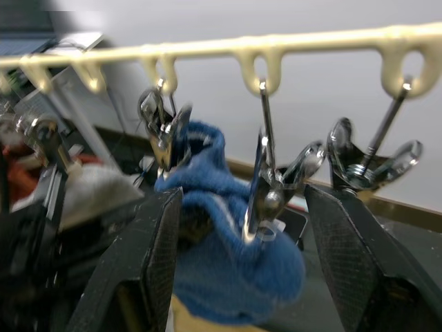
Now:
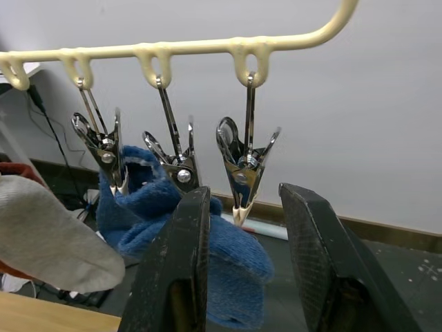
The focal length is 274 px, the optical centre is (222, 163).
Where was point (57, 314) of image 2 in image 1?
hidden
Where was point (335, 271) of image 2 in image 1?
on the gripper
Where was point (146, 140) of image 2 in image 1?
moved
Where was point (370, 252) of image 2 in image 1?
on the gripper
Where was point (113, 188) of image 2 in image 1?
moved
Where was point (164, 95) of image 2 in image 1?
moved
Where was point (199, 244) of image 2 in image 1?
on the gripper
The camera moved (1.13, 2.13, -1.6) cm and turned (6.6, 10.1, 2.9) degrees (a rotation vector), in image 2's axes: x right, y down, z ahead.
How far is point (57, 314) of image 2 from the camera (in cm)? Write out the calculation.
Same point in image 1: hidden, so can't triangulate
Estimated depth: about 31.3 cm
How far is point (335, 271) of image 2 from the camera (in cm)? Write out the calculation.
Same point in image 1: it moves with the camera, so can't triangulate
Estimated depth: about 6.1 cm
